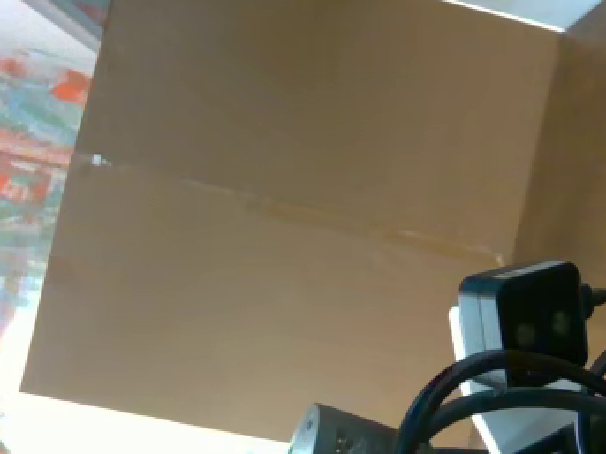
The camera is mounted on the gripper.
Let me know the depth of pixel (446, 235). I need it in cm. It's about 98.0 centimeters away.
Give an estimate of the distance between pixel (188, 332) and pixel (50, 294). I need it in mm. Straight line: 233 millimeters.
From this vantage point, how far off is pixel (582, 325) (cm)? 20.5 centimeters.
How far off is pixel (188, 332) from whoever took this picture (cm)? 100.5 centimeters.
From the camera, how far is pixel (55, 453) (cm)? It's 208.2 centimeters away.
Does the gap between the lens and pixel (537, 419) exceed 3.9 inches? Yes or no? Yes.
